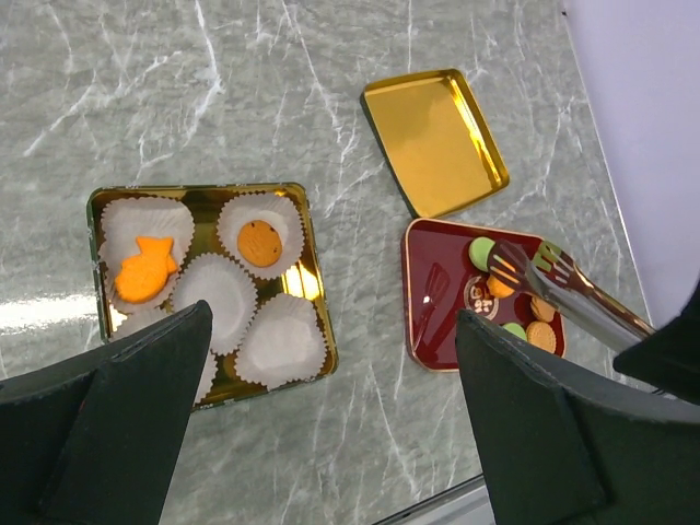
How far and in which direction is the orange fish-shaped cookie from the gripper's fingertips? Give it as x, y, z in cm using camera axes x right, y down, z forward.
Answer: (-15.2, -1.1, 18.2)
